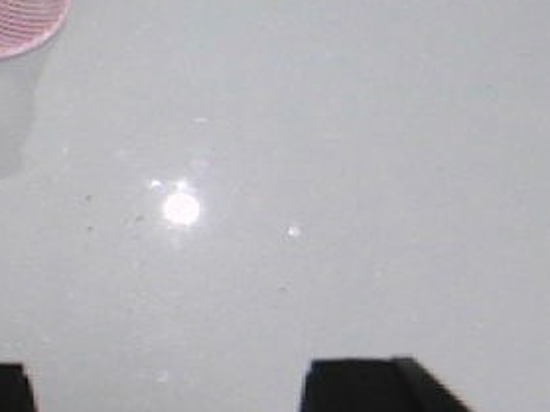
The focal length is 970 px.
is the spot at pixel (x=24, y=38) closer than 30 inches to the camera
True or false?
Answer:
true
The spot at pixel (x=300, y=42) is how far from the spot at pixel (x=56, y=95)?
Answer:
about 4.8 inches
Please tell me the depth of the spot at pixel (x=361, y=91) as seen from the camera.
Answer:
about 18.0 inches
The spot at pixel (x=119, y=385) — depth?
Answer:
about 13.9 inches
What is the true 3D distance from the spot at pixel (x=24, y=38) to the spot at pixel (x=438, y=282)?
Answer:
about 8.1 inches
